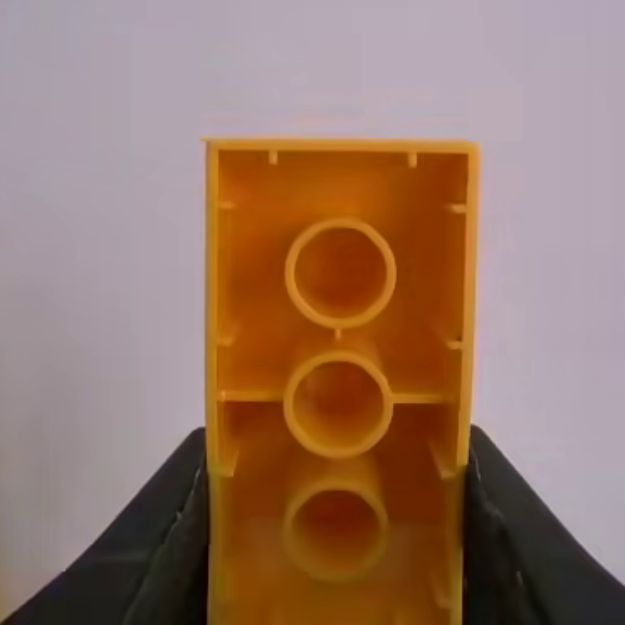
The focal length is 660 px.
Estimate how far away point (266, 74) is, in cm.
30.7
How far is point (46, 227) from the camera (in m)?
0.252
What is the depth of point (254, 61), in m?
0.307
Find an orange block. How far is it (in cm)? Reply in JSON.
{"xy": [341, 205], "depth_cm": 9.0}
